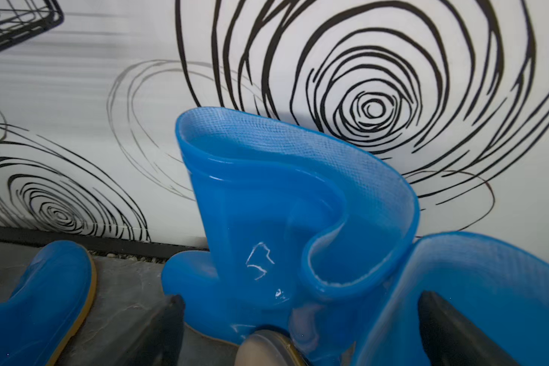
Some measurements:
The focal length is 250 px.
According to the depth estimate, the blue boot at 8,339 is 24 centimeters from the camera.
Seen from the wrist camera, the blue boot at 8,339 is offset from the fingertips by 29 centimeters to the left.
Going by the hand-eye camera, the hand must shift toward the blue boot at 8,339 down.
